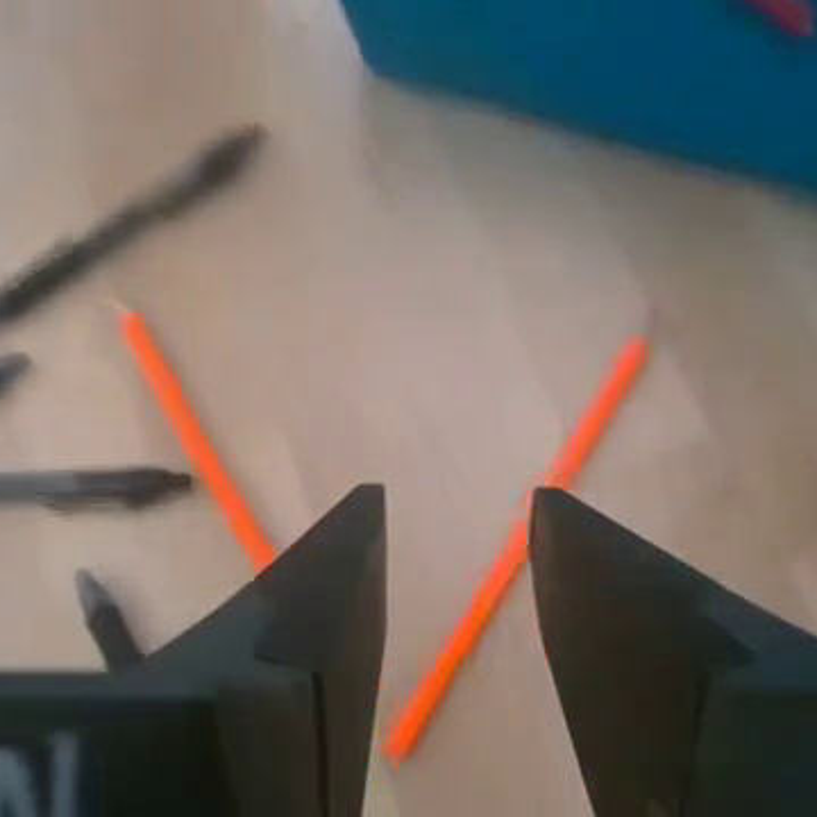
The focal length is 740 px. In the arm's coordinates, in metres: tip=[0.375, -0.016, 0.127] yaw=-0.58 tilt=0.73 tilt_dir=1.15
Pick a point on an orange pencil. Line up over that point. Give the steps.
Orange pencil: at (423, 704)
Where the gripper would land: (487, 614)
Gap right in the picture ~ -0.022 m
Gap up in the picture ~ -0.027 m
Picture right, in the arm's axes = (cos(yaw), sin(yaw)) = (cos(-0.58), sin(-0.58)) = (0.836, -0.548)
Picture up, in the arm's axes = (-sin(yaw), cos(yaw)) = (0.548, 0.836)
Move = gap right * picture right + gap up * picture up = -0.022 * (0.836, -0.548) + (-0.027) * (0.548, 0.836) = (-0.033, -0.011) m
Target = tip + move = (0.375, -0.016) + (-0.033, -0.011) = (0.342, -0.027) m
Distance to move = sqrt((-0.033)**2 + (-0.011)**2) = 0.035 m
Lined up before the move (within 0.02 m)? 0.035 >= 0.02, so no
